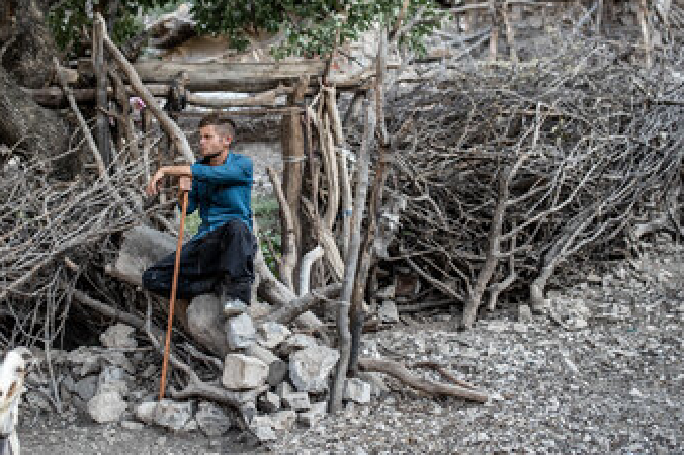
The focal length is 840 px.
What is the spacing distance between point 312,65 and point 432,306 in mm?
1967

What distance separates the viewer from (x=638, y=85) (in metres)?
7.46

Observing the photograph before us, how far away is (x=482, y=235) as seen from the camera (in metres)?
6.47

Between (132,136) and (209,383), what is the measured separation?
2034 millimetres

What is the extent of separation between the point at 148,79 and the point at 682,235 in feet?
14.5

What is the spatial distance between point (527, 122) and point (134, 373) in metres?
3.88

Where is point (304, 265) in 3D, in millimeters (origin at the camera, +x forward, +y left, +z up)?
(5731, 260, -260)

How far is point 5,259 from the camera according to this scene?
14.7ft

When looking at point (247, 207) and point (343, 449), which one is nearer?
point (343, 449)

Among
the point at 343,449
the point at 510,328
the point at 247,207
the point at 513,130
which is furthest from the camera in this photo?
the point at 513,130

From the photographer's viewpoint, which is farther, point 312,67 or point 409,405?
point 312,67

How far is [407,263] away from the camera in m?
6.43

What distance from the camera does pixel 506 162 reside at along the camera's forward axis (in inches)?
254

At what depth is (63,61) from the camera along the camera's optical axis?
254 inches

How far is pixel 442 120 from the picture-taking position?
706 centimetres

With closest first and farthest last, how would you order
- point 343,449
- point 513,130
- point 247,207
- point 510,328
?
point 343,449 → point 247,207 → point 510,328 → point 513,130

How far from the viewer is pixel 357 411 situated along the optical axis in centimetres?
431

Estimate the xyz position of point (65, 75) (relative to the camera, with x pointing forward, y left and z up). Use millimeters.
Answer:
(5862, 1988, 1093)

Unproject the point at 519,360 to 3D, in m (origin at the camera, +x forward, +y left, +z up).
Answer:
(4.99, -1.01, -0.77)

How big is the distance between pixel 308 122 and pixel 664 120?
3321mm

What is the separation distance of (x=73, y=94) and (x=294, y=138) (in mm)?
1634

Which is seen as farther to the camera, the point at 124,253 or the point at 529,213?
the point at 529,213

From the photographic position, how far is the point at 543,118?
6.75 m
